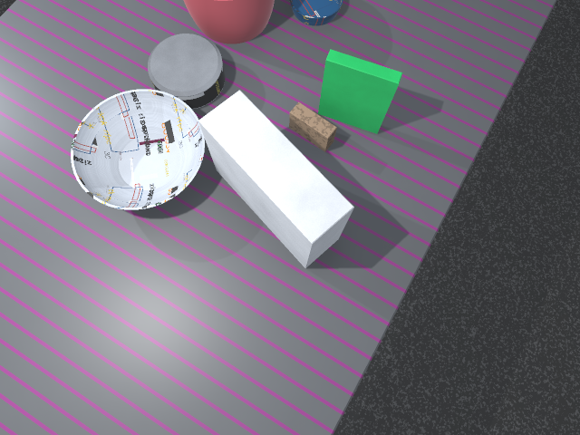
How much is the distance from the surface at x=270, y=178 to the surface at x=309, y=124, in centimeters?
12.9

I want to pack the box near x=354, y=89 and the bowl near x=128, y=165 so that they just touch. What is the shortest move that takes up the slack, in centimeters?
13.3

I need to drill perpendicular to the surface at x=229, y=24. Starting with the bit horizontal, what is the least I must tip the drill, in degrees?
5

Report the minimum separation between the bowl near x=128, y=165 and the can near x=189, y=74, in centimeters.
1.1

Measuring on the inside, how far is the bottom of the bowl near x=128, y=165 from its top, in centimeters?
3.8

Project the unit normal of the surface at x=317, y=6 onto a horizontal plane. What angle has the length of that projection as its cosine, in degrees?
90

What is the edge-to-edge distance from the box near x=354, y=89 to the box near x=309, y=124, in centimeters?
1.8

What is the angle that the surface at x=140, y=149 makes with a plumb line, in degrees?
90

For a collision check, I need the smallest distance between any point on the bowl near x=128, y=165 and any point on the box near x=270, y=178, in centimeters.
0.7

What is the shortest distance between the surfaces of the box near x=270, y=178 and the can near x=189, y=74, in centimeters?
7.1

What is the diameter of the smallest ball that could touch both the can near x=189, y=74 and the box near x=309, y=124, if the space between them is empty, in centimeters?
9.3

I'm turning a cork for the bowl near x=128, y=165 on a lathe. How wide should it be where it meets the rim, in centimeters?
13.3

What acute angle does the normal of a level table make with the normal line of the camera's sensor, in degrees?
17

